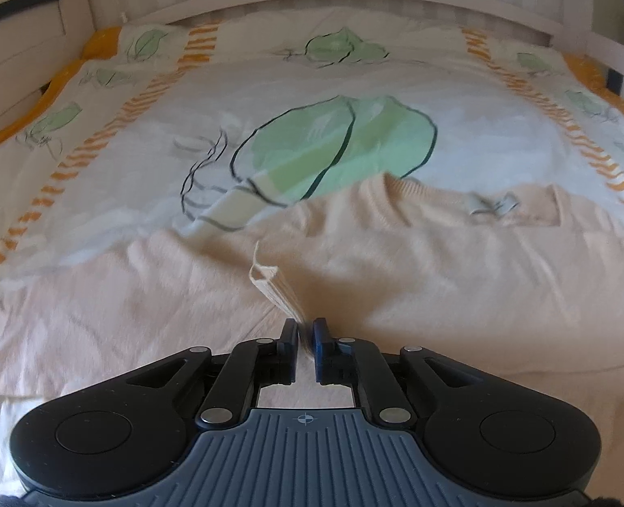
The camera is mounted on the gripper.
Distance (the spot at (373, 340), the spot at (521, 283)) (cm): 11
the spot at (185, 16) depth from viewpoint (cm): 70
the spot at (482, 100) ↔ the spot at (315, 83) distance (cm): 28
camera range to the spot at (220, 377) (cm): 7
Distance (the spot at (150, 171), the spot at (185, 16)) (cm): 83
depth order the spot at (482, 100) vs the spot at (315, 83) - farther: spot at (315, 83)
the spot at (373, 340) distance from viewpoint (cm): 15
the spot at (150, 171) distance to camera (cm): 31
